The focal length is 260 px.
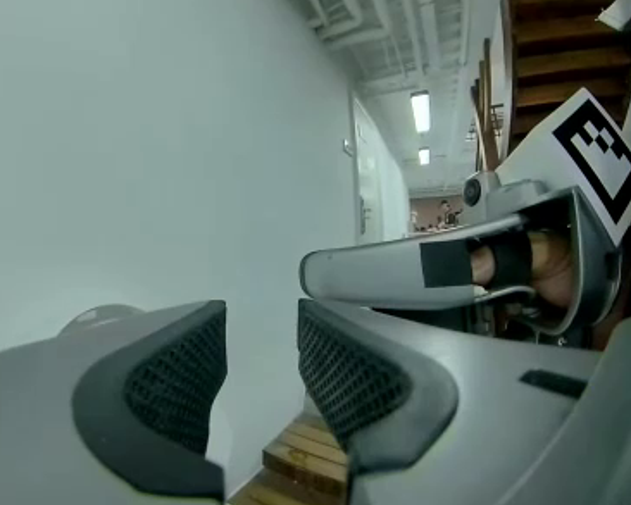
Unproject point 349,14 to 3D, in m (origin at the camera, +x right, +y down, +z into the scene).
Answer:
(0.294, -1.471, 1.240)

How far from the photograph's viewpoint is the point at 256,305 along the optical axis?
912mm

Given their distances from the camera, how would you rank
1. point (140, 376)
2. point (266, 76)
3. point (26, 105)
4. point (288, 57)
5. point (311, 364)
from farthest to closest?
point (288, 57) > point (266, 76) > point (26, 105) > point (311, 364) > point (140, 376)

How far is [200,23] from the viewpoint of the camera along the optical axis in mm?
554

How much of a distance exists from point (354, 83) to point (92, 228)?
246.3 centimetres

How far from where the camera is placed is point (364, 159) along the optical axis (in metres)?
2.302

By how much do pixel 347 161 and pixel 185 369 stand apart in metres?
1.933

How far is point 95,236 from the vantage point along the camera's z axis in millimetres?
401

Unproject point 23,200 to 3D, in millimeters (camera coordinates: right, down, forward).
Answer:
(-477, -49, 269)

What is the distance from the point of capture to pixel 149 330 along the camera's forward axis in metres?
0.083

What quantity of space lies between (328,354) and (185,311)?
61 millimetres

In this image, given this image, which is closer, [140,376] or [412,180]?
[140,376]

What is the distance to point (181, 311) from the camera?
10.4 cm

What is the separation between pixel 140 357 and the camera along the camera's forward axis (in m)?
0.069

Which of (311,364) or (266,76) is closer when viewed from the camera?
(311,364)

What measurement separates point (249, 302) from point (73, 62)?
831 mm

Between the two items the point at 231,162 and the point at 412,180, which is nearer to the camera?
the point at 231,162

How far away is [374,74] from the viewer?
2193 millimetres

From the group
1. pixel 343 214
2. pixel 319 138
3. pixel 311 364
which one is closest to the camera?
pixel 311 364

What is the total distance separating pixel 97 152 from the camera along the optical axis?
377mm

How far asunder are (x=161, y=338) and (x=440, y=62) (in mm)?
2744

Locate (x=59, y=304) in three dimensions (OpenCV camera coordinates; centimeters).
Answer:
(-43.9, 12.7, 34.6)

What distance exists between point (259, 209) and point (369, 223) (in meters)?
1.665
